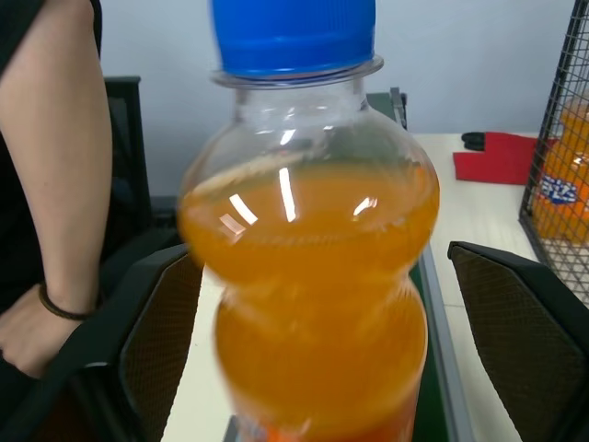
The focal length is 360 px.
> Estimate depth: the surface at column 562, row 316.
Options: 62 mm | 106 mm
62 mm
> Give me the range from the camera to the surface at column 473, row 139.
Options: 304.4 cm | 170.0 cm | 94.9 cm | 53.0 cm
53.0 cm
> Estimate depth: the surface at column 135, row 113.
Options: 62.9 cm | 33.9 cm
62.9 cm
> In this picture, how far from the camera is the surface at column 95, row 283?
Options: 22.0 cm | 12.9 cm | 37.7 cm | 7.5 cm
37.7 cm
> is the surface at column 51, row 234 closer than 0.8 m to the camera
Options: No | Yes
Yes
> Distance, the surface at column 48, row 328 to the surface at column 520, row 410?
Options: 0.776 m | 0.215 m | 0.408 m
0.408 m
